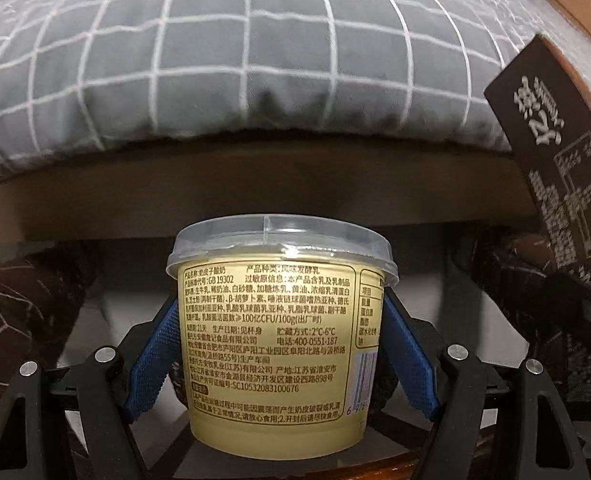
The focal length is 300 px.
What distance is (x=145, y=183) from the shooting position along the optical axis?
228 mm

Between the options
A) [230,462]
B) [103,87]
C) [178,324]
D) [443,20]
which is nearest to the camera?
[178,324]

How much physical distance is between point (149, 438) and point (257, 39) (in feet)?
2.281

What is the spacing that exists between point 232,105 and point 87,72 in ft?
0.297

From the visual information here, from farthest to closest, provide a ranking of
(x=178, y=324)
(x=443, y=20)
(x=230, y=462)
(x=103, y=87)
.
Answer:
(x=230, y=462) > (x=443, y=20) > (x=103, y=87) > (x=178, y=324)

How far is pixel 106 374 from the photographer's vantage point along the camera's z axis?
0.202 ft

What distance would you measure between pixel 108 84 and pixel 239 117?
0.078m

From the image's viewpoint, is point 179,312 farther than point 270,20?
No

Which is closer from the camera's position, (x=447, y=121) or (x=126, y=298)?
(x=447, y=121)

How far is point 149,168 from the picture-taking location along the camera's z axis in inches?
8.17

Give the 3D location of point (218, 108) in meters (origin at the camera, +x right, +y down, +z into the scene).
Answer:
(-0.039, -0.068, 0.138)

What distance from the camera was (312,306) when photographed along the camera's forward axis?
0.246 feet

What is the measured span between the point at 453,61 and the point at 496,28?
0.114 metres

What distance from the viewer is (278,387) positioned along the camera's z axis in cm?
7.1

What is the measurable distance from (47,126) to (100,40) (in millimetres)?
64

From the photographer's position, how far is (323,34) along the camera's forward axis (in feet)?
0.435

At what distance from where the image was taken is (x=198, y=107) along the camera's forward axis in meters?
0.135

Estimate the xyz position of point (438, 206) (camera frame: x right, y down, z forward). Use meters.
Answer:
(0.184, -0.041, 0.345)

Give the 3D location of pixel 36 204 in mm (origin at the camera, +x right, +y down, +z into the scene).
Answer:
(-278, -33, 224)

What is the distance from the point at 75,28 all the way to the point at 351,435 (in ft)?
0.822

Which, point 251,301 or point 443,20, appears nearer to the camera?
point 251,301

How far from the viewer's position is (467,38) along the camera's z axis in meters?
0.150

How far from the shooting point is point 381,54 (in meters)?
0.140
